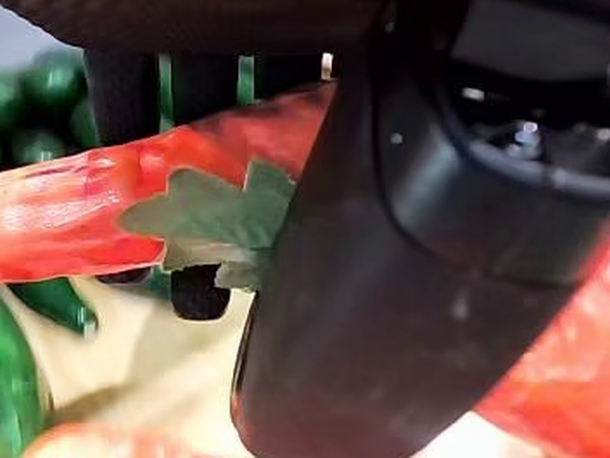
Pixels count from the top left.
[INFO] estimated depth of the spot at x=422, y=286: 6.5 cm
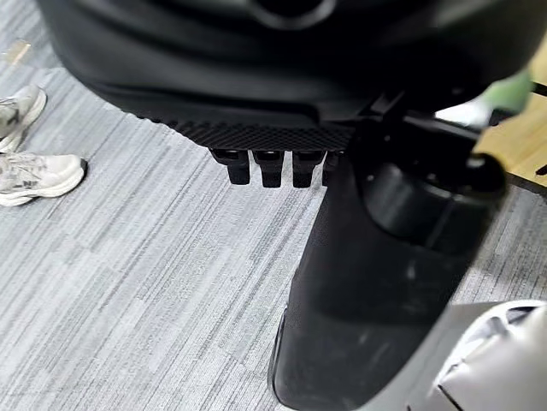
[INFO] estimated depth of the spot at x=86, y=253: 72.8 cm
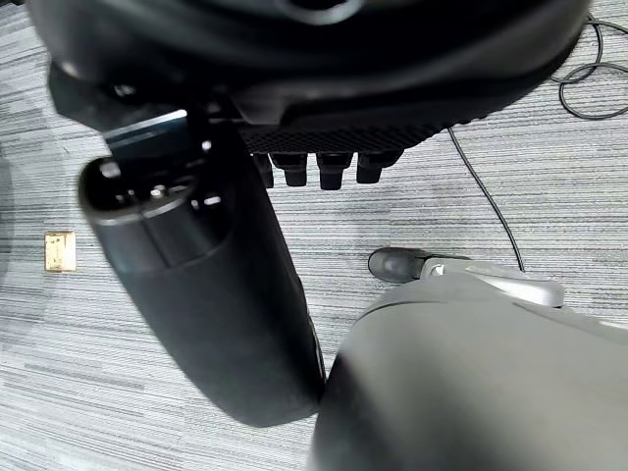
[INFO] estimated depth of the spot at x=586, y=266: 52.8 cm
